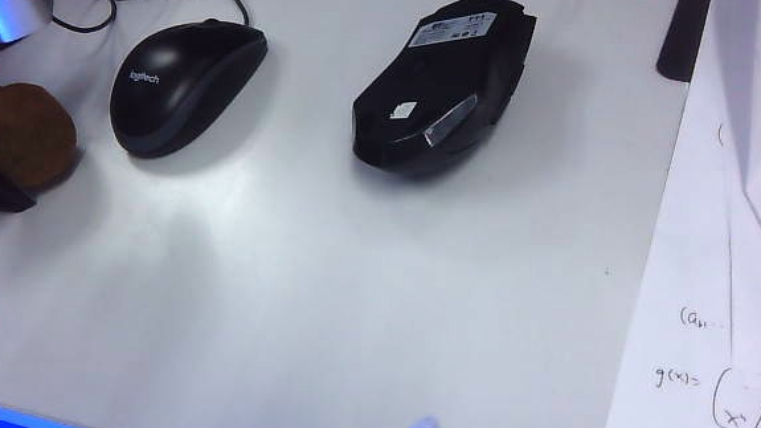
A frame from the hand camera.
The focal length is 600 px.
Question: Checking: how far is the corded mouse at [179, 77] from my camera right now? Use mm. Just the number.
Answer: 319

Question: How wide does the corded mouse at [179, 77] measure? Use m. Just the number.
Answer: 0.059

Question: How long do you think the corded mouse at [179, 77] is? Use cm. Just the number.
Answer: 9.4

